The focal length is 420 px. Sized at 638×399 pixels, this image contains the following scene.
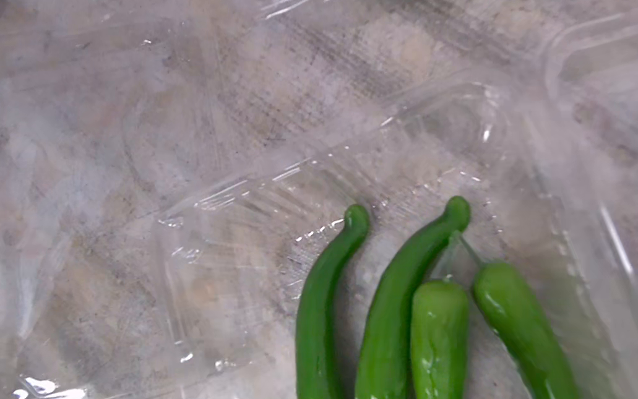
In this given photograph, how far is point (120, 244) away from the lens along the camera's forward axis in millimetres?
227

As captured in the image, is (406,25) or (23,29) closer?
(406,25)

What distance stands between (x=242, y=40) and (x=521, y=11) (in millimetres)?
135

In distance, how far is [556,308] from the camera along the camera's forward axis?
0.151m

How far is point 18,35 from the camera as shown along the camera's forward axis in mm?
273

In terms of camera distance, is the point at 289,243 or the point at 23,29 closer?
the point at 289,243

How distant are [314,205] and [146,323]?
0.318 ft

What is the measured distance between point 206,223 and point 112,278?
0.055 metres

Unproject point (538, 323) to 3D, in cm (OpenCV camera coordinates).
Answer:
(7.7, 4.0, 13.2)

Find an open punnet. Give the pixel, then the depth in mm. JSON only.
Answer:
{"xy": [268, 196], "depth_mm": 203}

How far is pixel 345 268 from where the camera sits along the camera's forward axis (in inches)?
7.27

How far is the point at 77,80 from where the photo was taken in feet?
0.833

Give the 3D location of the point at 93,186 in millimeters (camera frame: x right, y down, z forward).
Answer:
(-111, -5, 239)

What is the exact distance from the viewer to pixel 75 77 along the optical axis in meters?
0.255

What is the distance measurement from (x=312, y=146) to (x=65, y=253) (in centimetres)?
13.8

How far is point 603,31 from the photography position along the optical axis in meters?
0.161

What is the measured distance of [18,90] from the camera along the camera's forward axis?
26.7 centimetres

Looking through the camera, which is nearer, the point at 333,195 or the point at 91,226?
the point at 333,195
